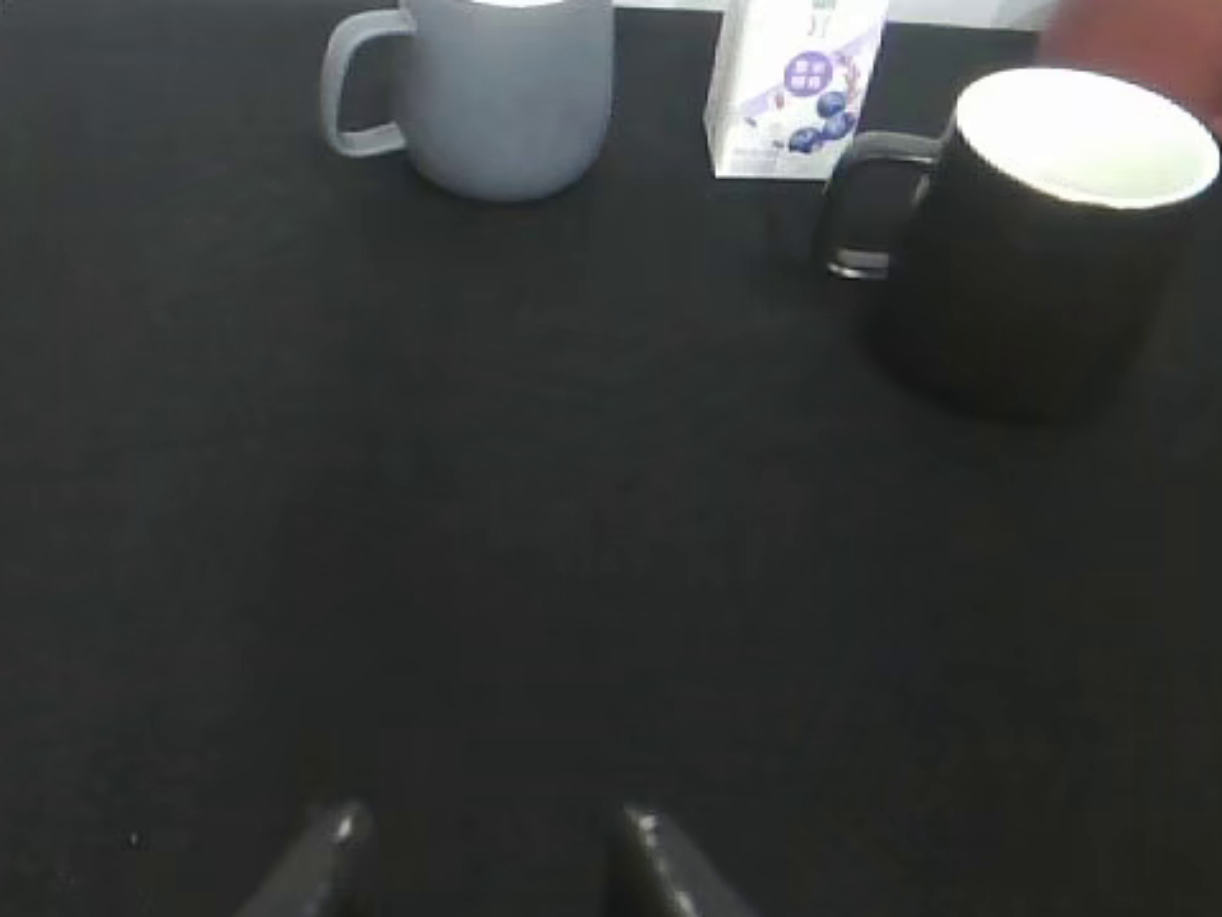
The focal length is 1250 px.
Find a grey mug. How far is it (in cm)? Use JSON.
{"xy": [502, 90], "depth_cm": 47.6}
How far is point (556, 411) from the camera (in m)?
0.430
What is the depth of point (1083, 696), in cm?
35.5
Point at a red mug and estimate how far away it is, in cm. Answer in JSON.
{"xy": [1192, 47], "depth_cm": 52.6}
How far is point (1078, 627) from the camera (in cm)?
37.2
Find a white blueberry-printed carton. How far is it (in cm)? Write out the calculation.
Position in the image: (793, 72)
Opposite edges: (712, 83), (867, 88)
Size in the image = √((867 − 712)² + (88 − 83)²) = 155 px
Physical size ≈ 6.2 cm
Depth = focal length × physical size / size in the image = 1250 × 6.2 / 155 = 50.0 cm
